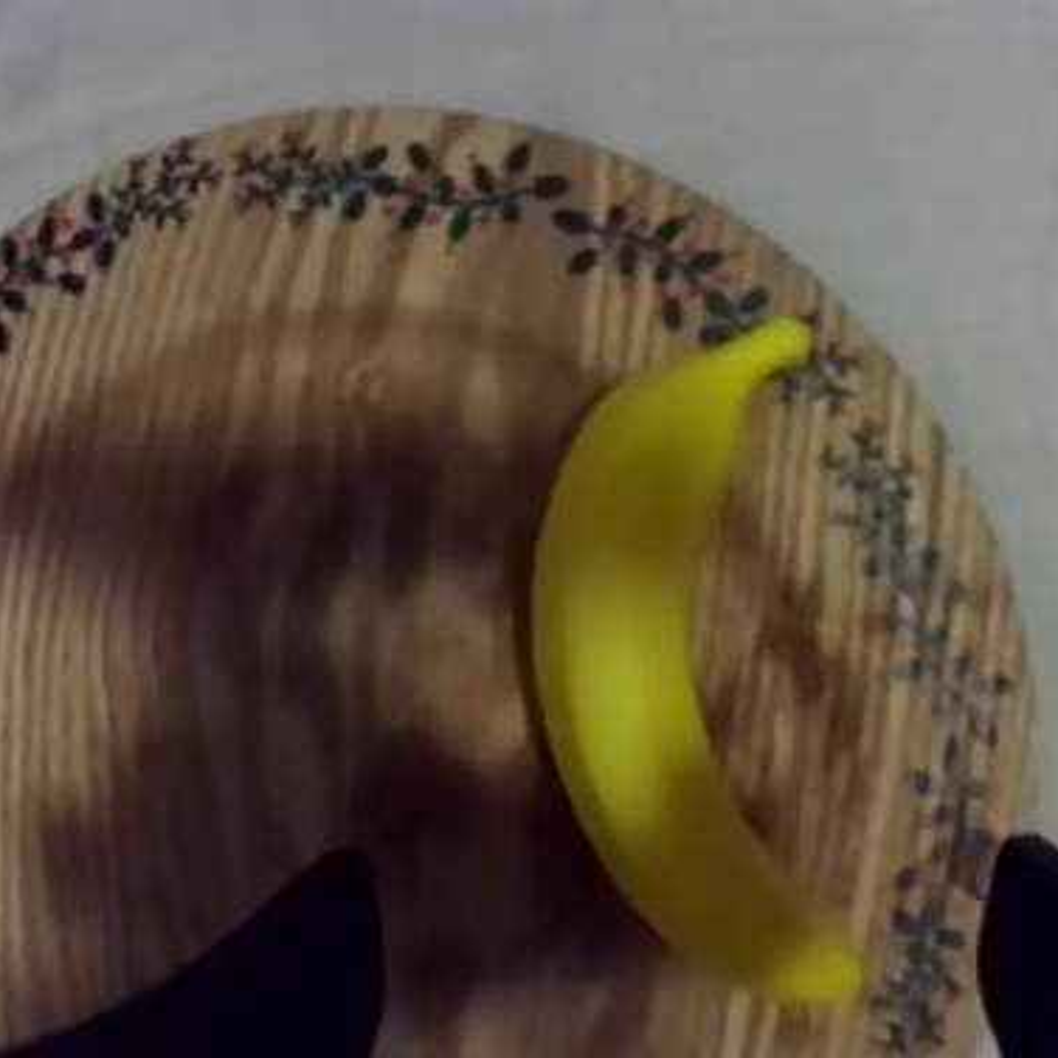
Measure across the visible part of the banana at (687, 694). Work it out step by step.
True span ≈ 13.4 cm
Endpoints: (661, 367), (709, 968)
Apparent span = √((709 - 661)² + (968 - 367)²) = 603 px
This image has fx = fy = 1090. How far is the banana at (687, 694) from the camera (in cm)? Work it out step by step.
Distance from the camera = focal length · true span / apparent span = 1090 · 13.4 / 603 = 24.2 cm
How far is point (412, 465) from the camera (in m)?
0.251
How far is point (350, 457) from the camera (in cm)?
24.9
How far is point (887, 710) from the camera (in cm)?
25.3
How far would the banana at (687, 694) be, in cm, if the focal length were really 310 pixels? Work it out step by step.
Distance from the camera = focal length · true span / apparent span = 310 · 13.4 / 603 = 6.9 cm
